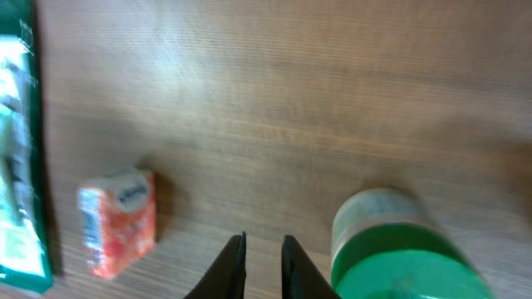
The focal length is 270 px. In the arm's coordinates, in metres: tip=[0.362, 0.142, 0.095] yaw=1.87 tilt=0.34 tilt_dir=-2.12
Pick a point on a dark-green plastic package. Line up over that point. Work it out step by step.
Dark-green plastic package: pixel (25, 265)
Where the gripper would land: (298, 170)
Gap right in the image ≈ -0.285 m
Gap up in the image ≈ -0.123 m
Image right, in the arm's axes = (cos(yaw), sin(yaw)) = (cos(1.87), sin(1.87)) = (-0.295, 0.956)
Image up, in the arm's axes = (-sin(yaw), cos(yaw)) = (-0.956, -0.295)
Move = gap right × image right + gap up × image up = -0.285 × (-0.295, 0.956) + (-0.123) × (-0.956, -0.295) = (0.202, -0.236) m
New position = tip + move = (0.362, 0.142) + (0.202, -0.236) = (0.564, -0.094) m
Distance to move = √(0.202² + (-0.236)²) = 0.311 m
Lined up before moving (within 0.02 m)? 0.311 ≥ 0.02, so no
